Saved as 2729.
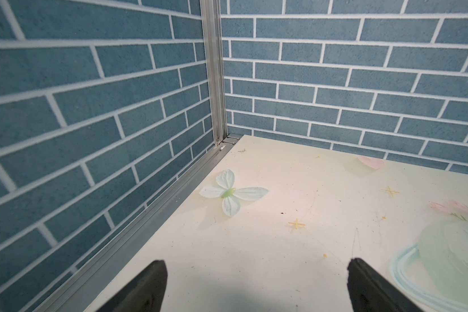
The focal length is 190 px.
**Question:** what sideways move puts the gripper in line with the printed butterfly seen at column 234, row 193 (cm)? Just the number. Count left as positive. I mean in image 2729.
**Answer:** 3.9

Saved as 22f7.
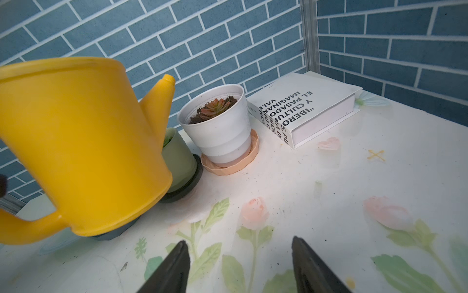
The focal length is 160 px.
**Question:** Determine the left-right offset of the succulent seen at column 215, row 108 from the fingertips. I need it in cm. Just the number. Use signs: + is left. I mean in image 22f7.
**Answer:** 4.2

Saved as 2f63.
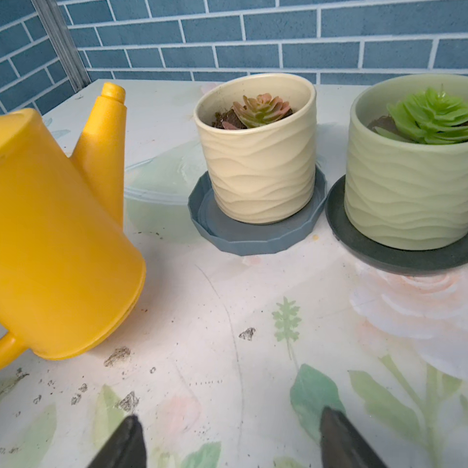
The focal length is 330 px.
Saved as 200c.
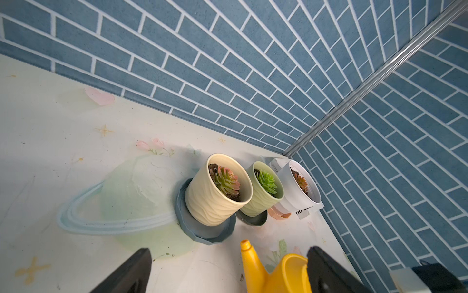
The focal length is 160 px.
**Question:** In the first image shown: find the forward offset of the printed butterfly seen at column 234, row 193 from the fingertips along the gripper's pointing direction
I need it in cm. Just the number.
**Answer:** 20.1

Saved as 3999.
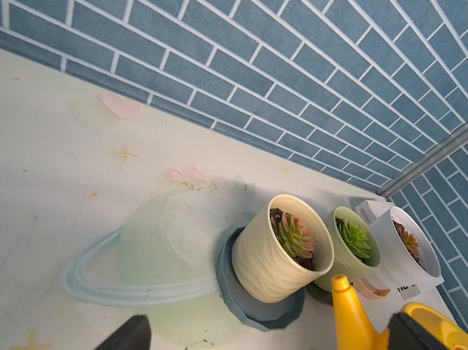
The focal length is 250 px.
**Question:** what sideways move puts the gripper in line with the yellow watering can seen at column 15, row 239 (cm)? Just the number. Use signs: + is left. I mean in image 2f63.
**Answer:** 10.7

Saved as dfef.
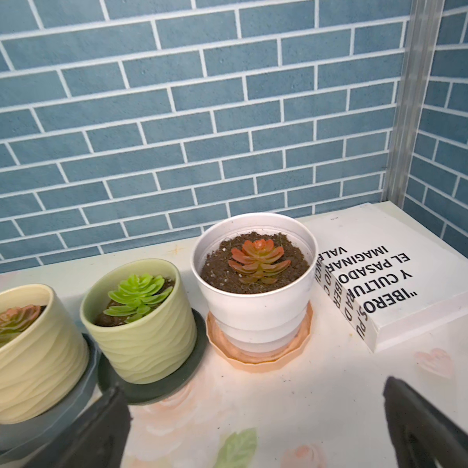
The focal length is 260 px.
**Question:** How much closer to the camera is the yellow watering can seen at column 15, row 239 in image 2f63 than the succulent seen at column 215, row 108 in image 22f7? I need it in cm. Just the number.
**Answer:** 14.9

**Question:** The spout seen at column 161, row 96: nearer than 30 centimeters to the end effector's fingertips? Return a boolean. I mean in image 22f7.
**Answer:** true

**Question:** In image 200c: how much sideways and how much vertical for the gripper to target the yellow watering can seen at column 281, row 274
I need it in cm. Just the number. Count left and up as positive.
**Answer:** -7.3, -14.9

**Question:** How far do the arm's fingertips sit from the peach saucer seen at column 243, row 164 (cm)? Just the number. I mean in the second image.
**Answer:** 23.7

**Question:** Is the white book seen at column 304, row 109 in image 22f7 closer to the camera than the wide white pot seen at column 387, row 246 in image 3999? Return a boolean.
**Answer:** true

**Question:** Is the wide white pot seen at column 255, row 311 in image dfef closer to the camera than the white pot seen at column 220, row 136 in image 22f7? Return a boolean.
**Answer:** true

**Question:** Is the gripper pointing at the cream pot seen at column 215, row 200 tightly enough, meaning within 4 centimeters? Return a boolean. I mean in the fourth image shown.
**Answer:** false

